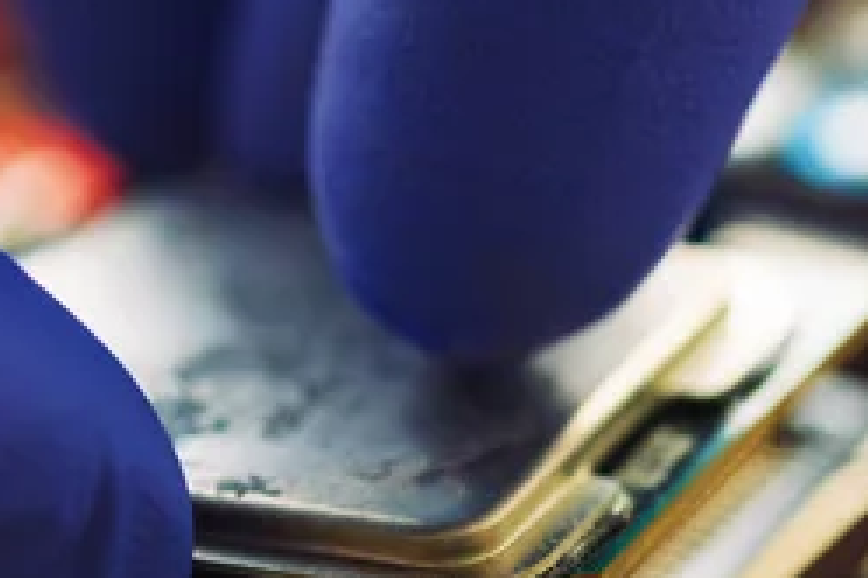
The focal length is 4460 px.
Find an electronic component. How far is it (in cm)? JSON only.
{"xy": [425, 439], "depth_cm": 19.2}
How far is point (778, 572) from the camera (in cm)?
20.6
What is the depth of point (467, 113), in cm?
18.3
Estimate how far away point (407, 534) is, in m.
0.184
